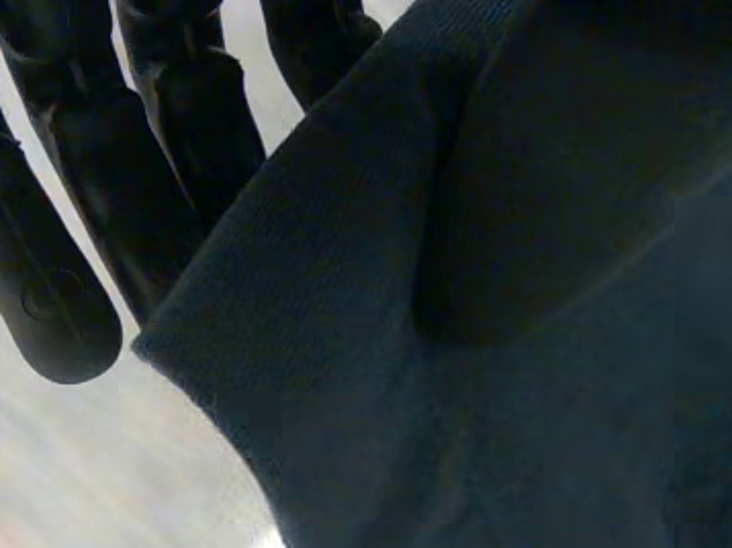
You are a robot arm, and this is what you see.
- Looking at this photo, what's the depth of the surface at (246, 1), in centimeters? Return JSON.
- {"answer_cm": 62.7}
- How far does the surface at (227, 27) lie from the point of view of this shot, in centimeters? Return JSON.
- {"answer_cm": 62.1}
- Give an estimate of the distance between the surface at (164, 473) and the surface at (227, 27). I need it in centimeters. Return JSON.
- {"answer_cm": 33.7}
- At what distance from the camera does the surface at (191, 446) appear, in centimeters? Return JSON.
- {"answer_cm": 57.1}
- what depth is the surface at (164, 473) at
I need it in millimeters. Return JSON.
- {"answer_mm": 563}
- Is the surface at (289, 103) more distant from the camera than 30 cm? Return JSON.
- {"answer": true}
